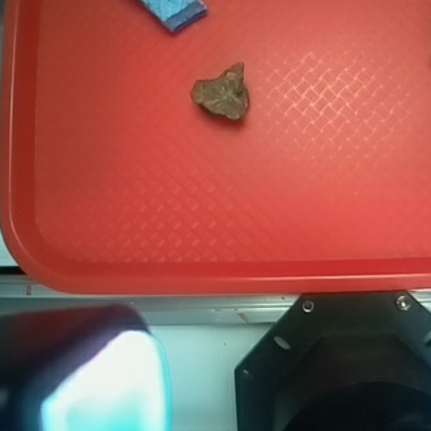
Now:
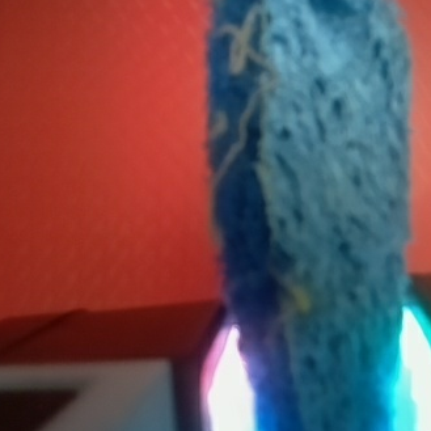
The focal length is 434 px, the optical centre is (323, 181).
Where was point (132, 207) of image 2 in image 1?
[132, 91]
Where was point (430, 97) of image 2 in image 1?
[313, 8]
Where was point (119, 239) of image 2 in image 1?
[125, 111]
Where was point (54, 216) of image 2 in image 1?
[83, 101]
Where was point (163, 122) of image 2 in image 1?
[149, 37]
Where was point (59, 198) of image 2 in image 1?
[86, 90]
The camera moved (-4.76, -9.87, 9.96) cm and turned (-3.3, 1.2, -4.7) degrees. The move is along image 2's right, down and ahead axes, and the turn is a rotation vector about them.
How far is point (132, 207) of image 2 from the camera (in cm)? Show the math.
Match in image 1: (132, 91)
Lens distortion: small
Corrected for the turn = (132, 91) rotated by (3.3, -1.2, 4.7) degrees = (127, 47)
Parallax in y = 47 - 207 = -160 px
Pixels from centre = 47 - 181 = -134 px
Depth = (focal length · move down - pixels from centre · move ahead) / parallax = (434 · (-9.87) - (-134) · 9.96) / (-160) = (-4283.58 - (-1334.64)) / (-160) = -2948.94 / (-160) = 18.4 cm
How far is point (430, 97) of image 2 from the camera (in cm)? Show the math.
Match in image 1: (313, 8)
Lens distortion: small
Corrected for the turn = (313, 8) rotated by (3.3, -1.2, 4.7) degrees = (319, -22)
Parallax in y = -22 - 97 = -119 px
Pixels from centre = -22 - 181 = -203 px
Depth = (focal length · move down - pixels from centre · move ahead) / parallax = (434 · (-9.87) - (-203) · 9.96) / (-119) = (-4283.58 - (-2021.88)) / (-119) = -2261.7 / (-119) = 19.0 cm
